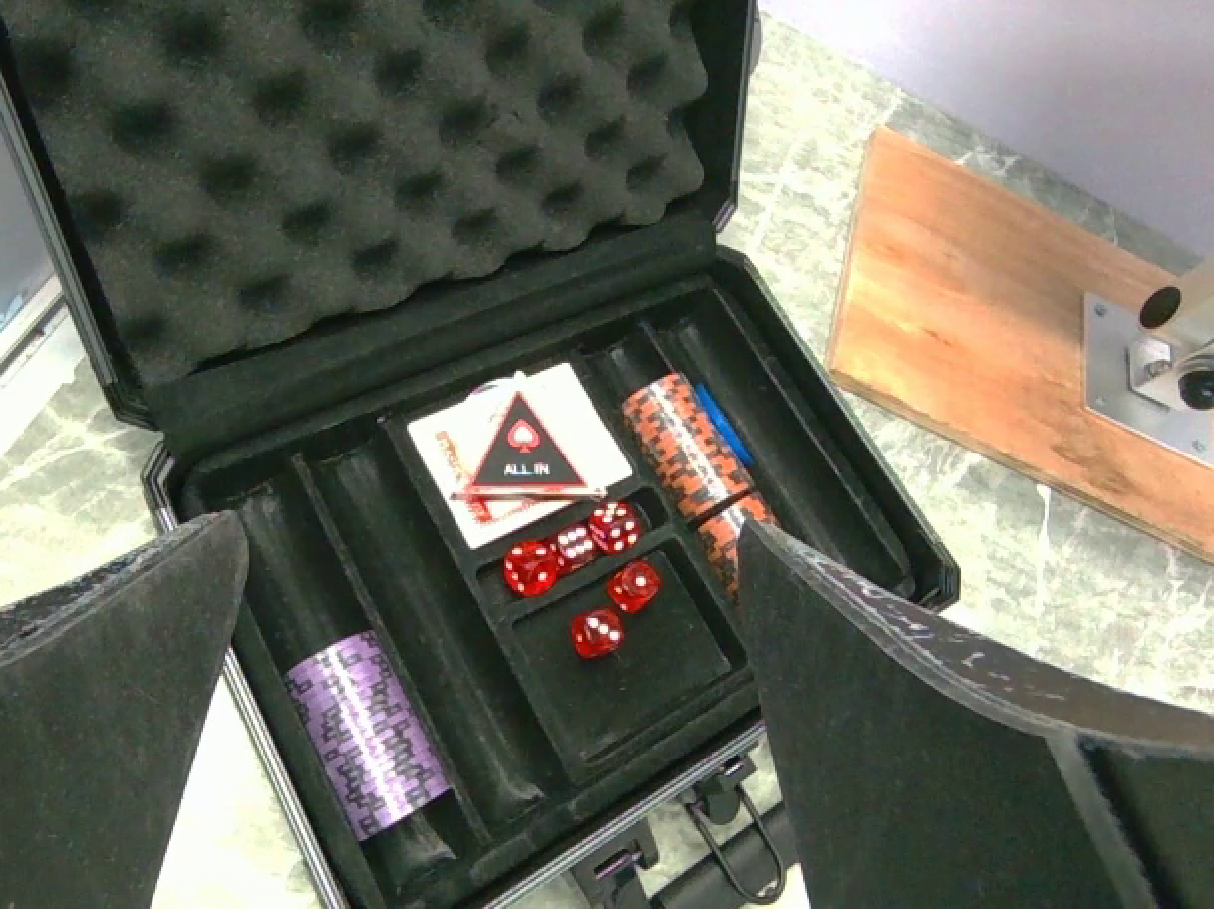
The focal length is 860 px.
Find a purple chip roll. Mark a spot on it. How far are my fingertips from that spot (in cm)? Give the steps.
Where the fingertips would meet: at (486, 537), depth ≈ 14.9 cm
Purple chip roll: at (367, 738), depth ≈ 31.7 cm
Forward = object depth - fingertip depth = 31.7 - 14.9 = 16.8 cm
Right of the fingertips ≈ -5.1 cm
Down from the fingertips ≈ 9.4 cm
Distance = sqrt(forward^2 + right^2 + down^2) = sqrt(16.8^2 + (-5.1)^2 + 9.4^2) = 19.9 cm
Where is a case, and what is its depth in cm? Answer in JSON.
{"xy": [379, 156], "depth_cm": 35.2}
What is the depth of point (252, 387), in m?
0.346
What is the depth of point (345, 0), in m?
0.316
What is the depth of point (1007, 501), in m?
0.508
